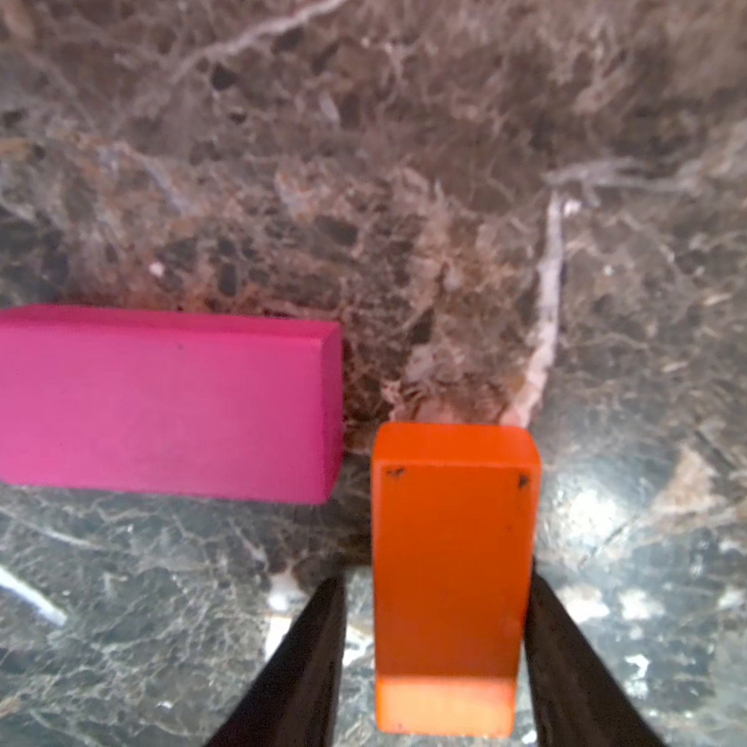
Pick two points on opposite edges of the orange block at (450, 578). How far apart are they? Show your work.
Real size ≈ 2.9 cm
Edge pixels: (373, 576), (529, 582)
Size in pixels = √((529 - 373)² + (582 - 576)²) = 156 px
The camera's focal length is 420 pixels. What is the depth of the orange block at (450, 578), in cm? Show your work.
Distance = focal length · real size / size in pixels = 420 · 2.9 / 156 = 7.8 cm
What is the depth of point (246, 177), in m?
0.07
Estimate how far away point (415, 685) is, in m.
0.08
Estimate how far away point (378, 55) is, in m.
0.07
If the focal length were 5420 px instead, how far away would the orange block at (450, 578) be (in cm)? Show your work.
Distance = focal length · real size / size in pixels = 5420 · 2.9 / 156 = 100.8 cm
